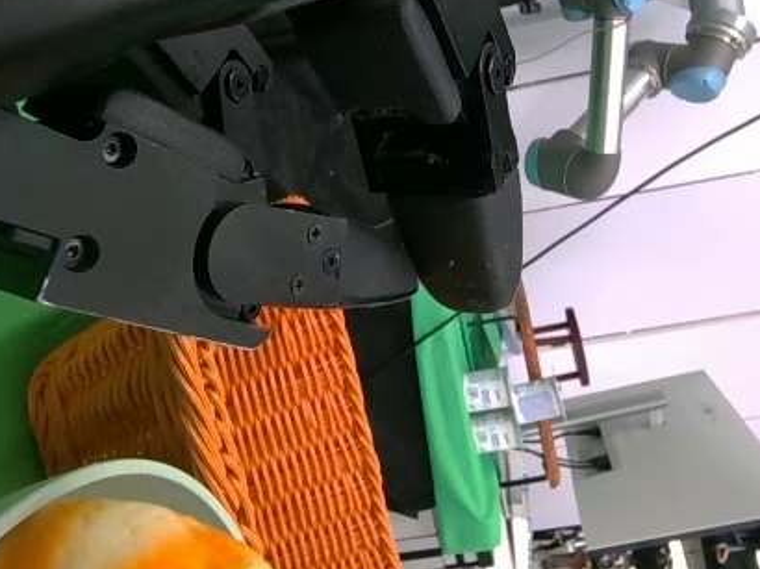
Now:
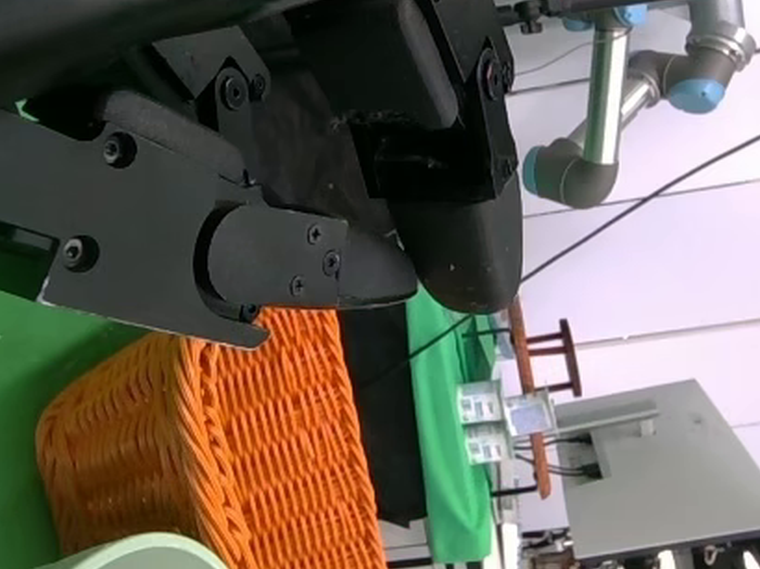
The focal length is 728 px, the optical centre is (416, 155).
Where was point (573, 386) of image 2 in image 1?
[581, 375]
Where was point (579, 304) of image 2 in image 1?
[584, 293]
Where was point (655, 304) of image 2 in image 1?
[661, 297]
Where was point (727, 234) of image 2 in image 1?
[732, 225]
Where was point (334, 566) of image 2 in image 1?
[340, 539]
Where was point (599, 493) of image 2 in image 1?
[610, 485]
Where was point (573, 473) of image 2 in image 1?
[583, 465]
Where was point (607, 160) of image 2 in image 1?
[609, 149]
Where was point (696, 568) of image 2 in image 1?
[708, 567]
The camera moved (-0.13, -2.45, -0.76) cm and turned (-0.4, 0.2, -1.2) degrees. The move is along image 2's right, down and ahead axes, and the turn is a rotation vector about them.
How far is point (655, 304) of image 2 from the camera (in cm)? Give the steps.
Same point in image 1: (661, 297)
Lens distortion: small
Corrected for the turn = (661, 297) rotated by (0.4, -0.2, 1.2) degrees = (655, 297)
Parallax in y = 297 - 304 = -7 px, too small to triangulate
Depth ≈ 216.7 cm
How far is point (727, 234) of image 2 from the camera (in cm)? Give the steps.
Same point in image 1: (732, 225)
Lens distortion: small
Corrected for the turn = (732, 225) rotated by (0.4, -0.2, 1.2) degrees = (727, 226)
Parallax in y = 226 - 234 = -8 px, too small to triangulate
Depth ≈ 214.4 cm
